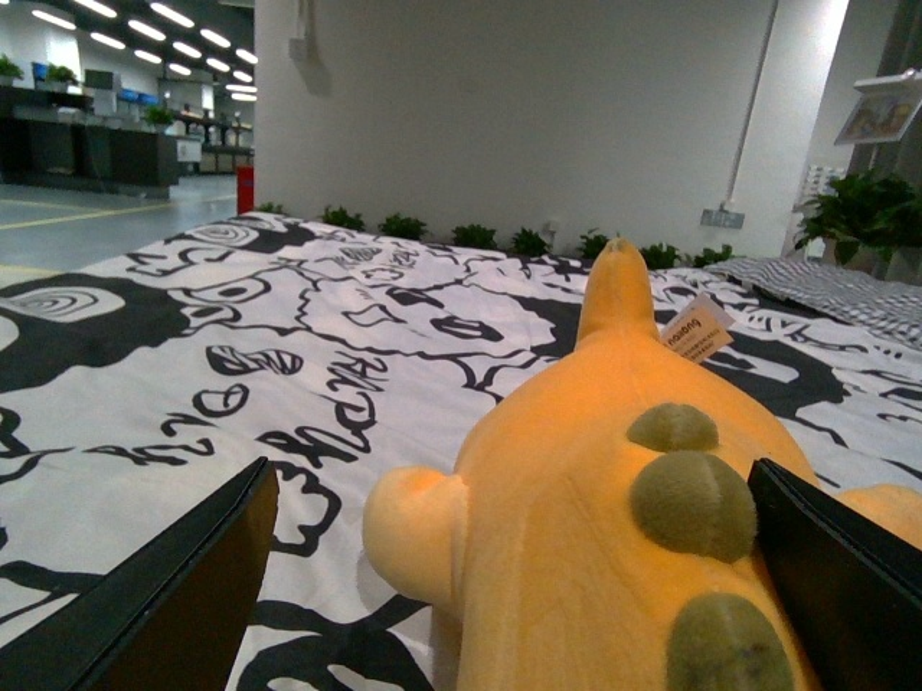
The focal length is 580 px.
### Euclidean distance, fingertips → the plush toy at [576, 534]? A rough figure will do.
0.02 m

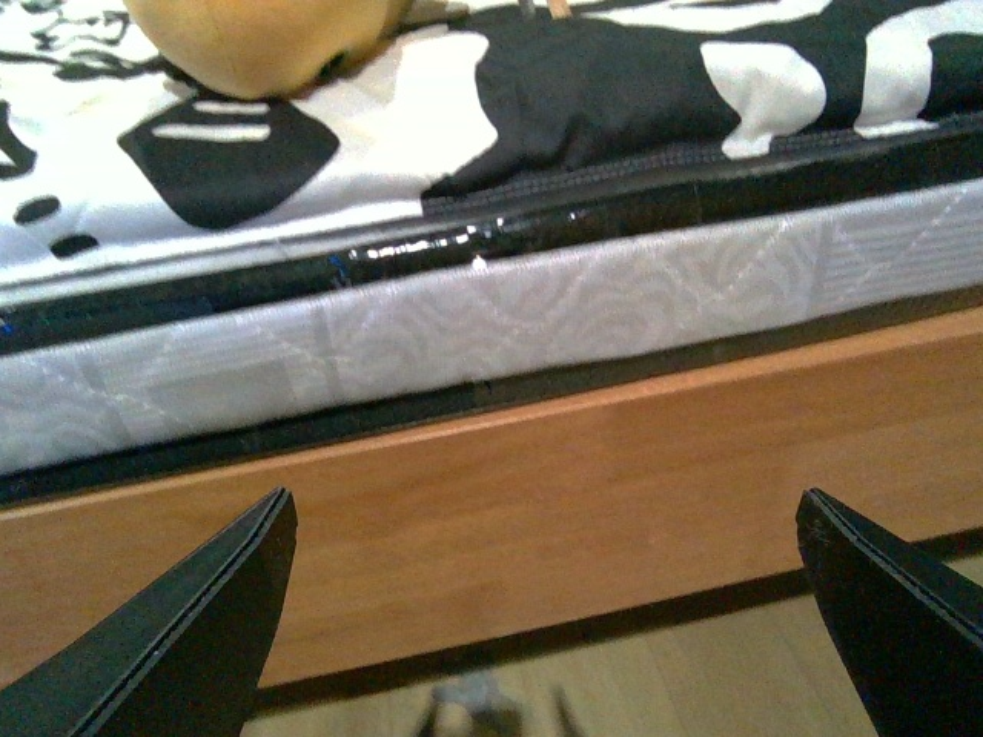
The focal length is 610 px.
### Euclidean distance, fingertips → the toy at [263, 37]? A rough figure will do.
0.21 m

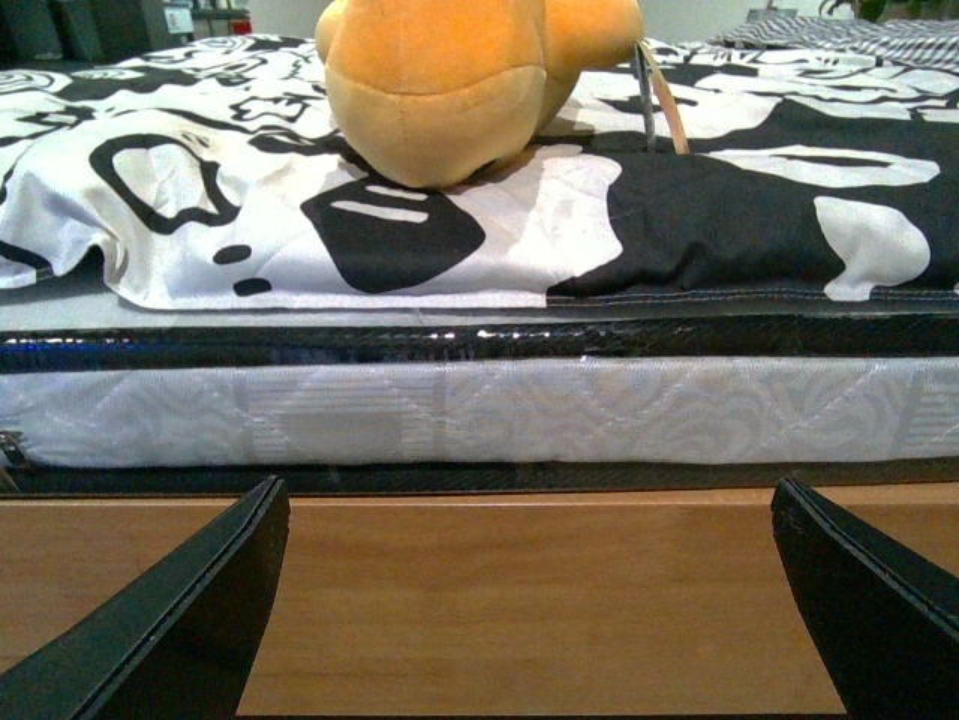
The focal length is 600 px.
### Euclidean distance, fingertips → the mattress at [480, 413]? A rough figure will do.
0.16 m

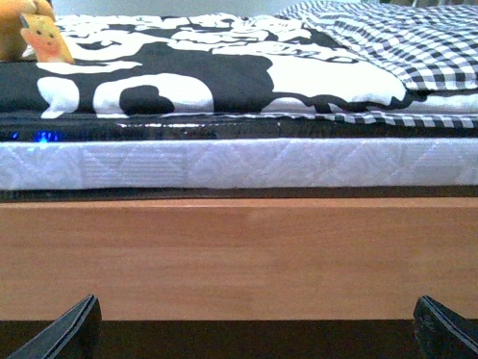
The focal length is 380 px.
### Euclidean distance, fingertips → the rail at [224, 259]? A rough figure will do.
0.32 m

